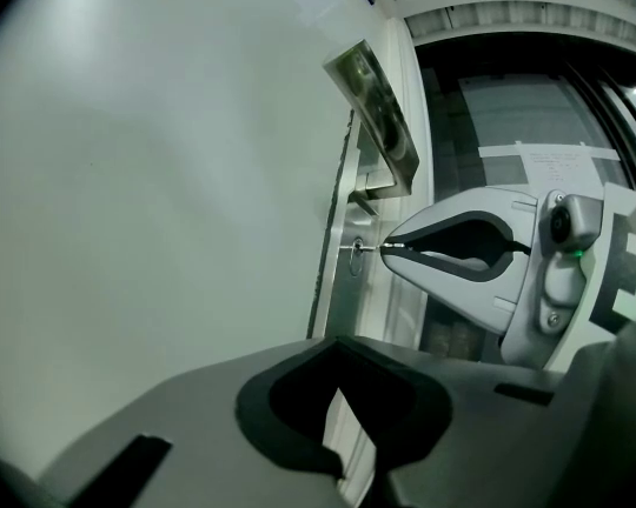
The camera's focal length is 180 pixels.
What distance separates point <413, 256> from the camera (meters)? 0.117 meters
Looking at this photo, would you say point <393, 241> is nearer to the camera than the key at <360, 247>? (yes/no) Yes
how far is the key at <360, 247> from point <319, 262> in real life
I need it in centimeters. 5.0 centimeters
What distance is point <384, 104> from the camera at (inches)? 3.1 inches
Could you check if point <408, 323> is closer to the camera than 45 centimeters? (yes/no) Yes
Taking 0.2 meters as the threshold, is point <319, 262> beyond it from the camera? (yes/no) No
